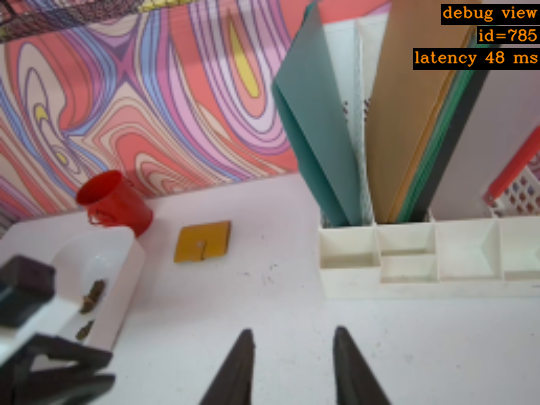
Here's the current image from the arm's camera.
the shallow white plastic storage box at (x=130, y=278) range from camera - 515 millimetres.
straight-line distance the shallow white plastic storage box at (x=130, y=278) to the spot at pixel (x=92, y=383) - 273 millimetres.
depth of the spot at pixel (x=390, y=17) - 387 millimetres.
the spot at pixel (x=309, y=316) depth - 408 millimetres.
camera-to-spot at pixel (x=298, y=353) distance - 381 millimetres.
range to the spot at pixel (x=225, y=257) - 521 millimetres.
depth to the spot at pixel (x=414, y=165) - 306 millimetres.
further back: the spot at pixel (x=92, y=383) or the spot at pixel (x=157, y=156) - The spot at pixel (x=157, y=156).
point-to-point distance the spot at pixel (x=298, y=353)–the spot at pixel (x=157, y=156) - 513 millimetres.
